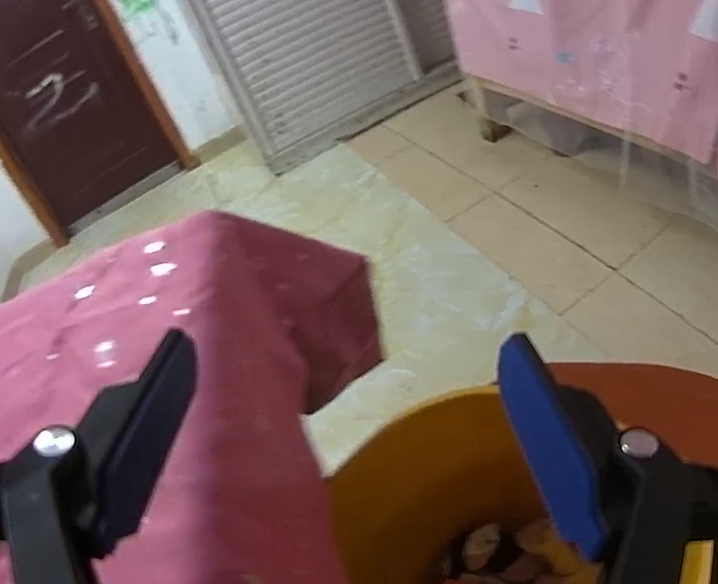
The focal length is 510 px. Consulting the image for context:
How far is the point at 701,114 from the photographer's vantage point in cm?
82.1

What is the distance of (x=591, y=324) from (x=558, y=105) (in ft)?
1.95

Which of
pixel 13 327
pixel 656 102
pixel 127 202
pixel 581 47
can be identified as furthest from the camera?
pixel 127 202

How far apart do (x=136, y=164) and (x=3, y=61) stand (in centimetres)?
90.5

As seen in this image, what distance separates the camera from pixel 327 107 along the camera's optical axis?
6.518 feet

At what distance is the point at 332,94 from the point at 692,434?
186.5cm

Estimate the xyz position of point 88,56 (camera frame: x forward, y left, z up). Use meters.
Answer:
(2.016, 1.310, 1.087)

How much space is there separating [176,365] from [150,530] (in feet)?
0.38

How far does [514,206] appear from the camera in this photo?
4.636 ft

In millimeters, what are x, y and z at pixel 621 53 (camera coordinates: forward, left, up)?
(960, -606, 519)

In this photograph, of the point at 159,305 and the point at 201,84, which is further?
the point at 201,84

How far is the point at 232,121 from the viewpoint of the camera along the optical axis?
8.090 ft

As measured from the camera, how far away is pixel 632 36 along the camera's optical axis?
90.7 centimetres

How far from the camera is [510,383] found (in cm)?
11.0

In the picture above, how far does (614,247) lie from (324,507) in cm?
114.7

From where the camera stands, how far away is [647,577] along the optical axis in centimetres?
5.2

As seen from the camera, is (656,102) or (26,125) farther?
(26,125)

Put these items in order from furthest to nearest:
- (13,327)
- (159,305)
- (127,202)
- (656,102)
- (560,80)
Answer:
(127,202)
(560,80)
(656,102)
(13,327)
(159,305)

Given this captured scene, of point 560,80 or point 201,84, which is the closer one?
point 560,80

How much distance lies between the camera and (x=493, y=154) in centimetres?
163.3

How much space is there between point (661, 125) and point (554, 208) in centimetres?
44.1

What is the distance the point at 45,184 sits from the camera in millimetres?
2242

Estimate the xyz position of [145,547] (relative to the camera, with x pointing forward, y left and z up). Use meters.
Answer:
(0.169, 0.081, -0.103)
